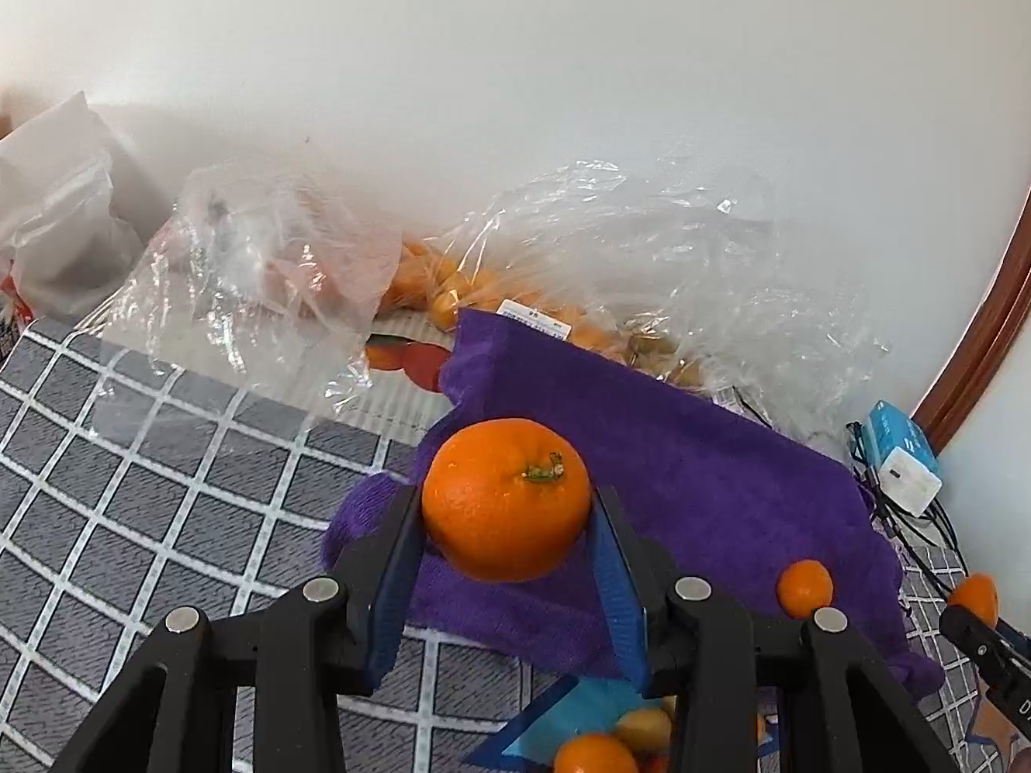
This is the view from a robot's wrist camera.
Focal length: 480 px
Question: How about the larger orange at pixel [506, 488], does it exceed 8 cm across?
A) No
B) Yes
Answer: A

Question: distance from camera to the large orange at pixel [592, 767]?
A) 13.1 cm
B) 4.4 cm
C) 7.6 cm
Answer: A

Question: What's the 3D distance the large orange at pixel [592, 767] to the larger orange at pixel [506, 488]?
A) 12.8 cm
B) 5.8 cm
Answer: A

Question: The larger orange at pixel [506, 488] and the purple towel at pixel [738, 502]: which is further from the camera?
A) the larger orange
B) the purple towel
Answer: B

